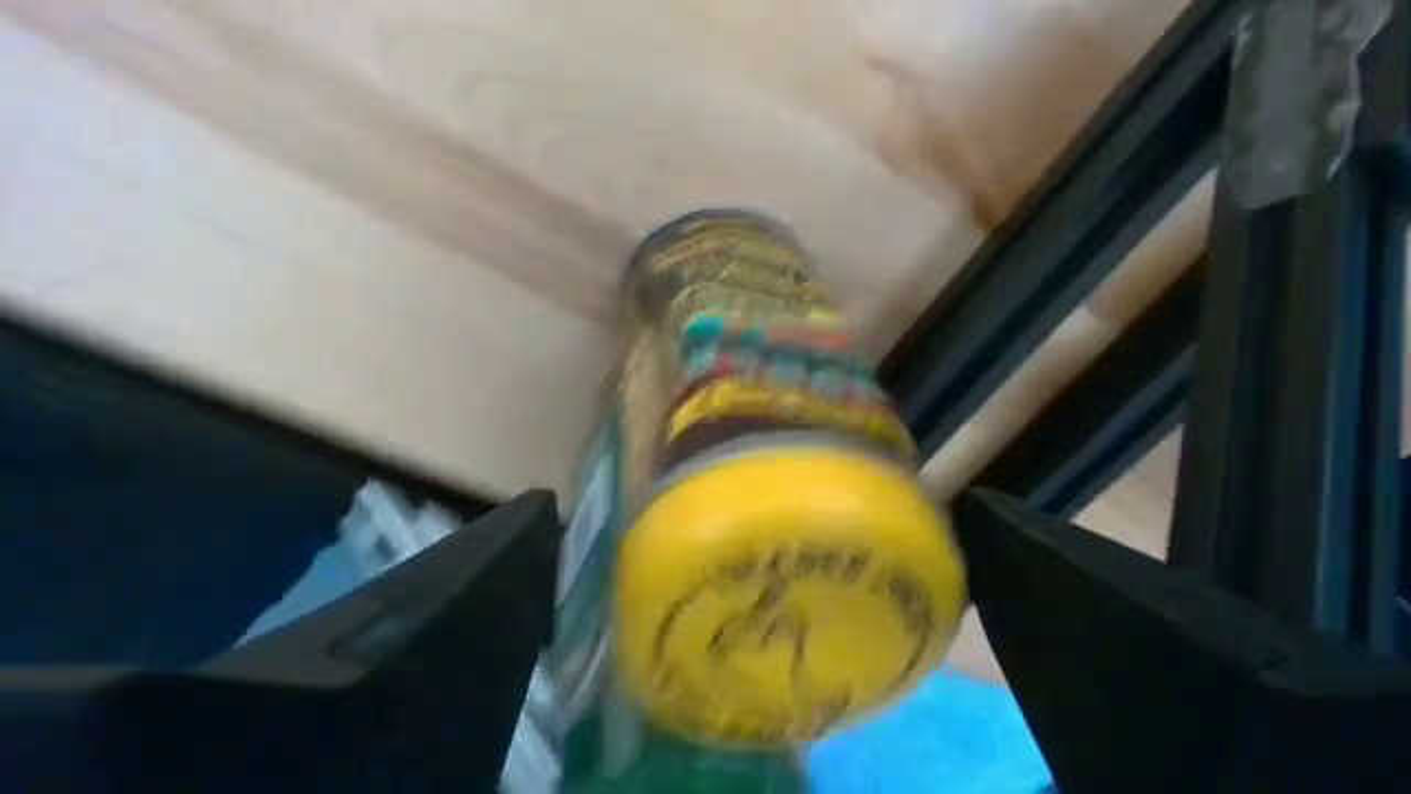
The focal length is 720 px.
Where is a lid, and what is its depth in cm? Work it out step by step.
Location: (790, 598)
Edge pixels: (616, 597), (964, 597)
Size in the image = 964 − 616 = 348 px
Real size ≈ 4.3 cm
Depth = focal length × real size ÷ size in the image = 720 × 4.3 ÷ 348 = 8.9 cm
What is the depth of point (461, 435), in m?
0.209
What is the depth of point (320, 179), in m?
0.166
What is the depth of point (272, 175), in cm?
16.5
